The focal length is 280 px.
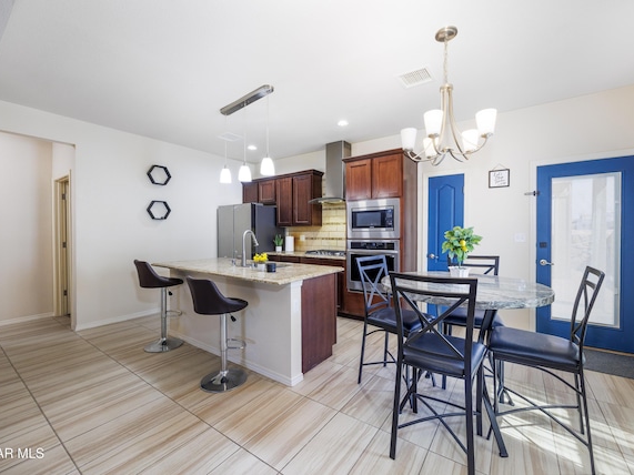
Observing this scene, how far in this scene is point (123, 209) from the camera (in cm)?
419

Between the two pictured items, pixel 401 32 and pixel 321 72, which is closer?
pixel 401 32

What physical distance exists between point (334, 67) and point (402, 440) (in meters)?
2.94

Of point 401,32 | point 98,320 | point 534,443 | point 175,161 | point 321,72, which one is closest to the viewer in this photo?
point 534,443

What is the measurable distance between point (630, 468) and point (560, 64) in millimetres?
2999

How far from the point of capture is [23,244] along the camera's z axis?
13.9 ft

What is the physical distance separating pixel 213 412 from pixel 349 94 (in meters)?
3.19

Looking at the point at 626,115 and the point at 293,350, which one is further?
the point at 626,115

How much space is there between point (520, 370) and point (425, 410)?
4.08 feet

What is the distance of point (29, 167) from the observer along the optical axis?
4282mm

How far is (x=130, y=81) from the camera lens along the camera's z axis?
281 cm

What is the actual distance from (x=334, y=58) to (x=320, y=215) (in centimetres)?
295

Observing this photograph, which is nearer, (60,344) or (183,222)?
(60,344)

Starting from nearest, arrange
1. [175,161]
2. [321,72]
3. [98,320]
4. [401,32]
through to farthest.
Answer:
1. [401,32]
2. [321,72]
3. [98,320]
4. [175,161]

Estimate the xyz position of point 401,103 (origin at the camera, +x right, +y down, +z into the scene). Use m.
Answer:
(0.99, -1.55, 3.23)

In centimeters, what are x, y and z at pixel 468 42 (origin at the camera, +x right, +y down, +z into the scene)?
(119, -153, 217)

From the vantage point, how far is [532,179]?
327cm

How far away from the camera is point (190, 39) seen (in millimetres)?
2191

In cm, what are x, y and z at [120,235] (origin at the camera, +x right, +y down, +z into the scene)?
(-288, -2, 416)

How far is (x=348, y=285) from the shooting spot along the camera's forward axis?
4.16m

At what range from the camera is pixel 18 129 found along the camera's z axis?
131 inches

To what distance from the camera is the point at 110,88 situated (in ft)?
9.66

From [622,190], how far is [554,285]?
1.17 meters
